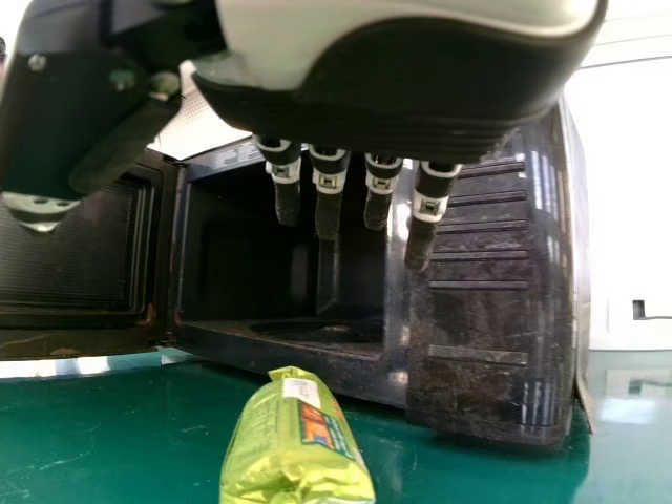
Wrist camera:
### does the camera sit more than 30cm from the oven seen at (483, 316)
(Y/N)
N

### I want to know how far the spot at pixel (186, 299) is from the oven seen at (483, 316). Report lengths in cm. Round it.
about 35cm

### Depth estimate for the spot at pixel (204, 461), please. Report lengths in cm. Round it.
about 18cm

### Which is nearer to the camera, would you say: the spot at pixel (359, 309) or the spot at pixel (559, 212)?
the spot at pixel (559, 212)

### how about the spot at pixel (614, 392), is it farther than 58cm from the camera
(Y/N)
N

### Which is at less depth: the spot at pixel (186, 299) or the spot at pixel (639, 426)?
the spot at pixel (639, 426)

